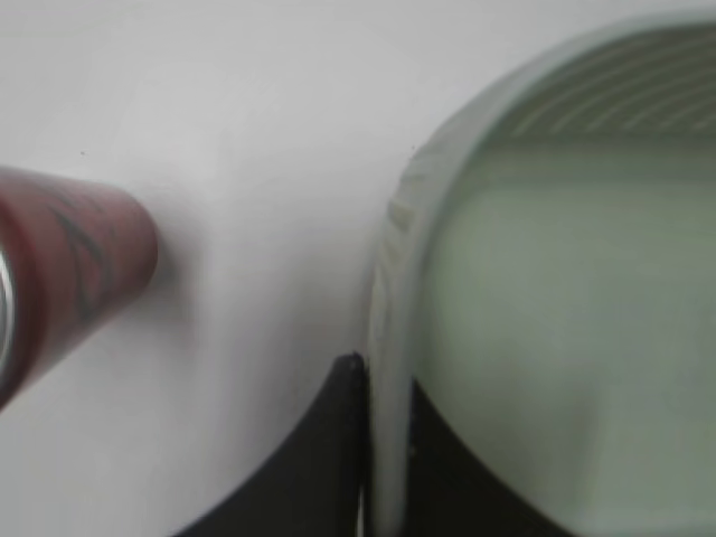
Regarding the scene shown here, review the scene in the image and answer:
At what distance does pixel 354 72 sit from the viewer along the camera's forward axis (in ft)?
0.751

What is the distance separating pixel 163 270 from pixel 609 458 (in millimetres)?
183

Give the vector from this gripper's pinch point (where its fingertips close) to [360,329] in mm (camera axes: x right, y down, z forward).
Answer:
(-2, -1, 119)

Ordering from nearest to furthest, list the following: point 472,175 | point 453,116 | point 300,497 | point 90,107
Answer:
point 300,497 → point 472,175 → point 90,107 → point 453,116

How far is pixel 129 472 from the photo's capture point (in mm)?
225

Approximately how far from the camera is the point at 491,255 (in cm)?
19.2

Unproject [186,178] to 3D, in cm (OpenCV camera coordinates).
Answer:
(-6.8, -2.8, 21.9)

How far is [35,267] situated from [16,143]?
5.25 inches

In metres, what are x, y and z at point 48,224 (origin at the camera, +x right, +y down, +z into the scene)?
(-0.062, -0.005, 0.112)

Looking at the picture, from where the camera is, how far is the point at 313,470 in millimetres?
76

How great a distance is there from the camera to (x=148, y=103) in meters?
0.214

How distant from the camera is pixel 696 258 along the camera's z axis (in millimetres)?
197

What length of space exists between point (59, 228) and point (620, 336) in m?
0.180

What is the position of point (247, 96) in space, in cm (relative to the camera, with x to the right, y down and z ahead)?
(-4.4, -6.1, 22.1)

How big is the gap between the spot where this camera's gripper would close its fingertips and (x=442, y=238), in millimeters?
86

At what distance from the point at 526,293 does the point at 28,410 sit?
19.4 centimetres

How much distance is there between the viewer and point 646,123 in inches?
7.44

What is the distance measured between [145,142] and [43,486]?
0.464 feet

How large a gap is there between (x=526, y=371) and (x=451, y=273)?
0.147 ft

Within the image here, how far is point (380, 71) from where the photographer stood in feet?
0.759

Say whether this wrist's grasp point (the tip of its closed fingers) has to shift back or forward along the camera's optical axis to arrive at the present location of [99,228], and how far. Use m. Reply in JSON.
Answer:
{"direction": "forward", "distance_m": 0.021}

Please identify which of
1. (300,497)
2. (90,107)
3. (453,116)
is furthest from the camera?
(453,116)

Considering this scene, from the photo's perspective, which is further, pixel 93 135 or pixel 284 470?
pixel 93 135

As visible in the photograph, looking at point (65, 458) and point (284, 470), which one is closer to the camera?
point (284, 470)

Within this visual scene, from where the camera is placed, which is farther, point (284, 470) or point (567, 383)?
point (567, 383)

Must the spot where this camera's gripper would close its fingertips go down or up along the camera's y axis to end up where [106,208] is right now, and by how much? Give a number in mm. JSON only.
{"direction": "up", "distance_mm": 47}

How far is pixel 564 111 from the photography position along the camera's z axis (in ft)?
0.607
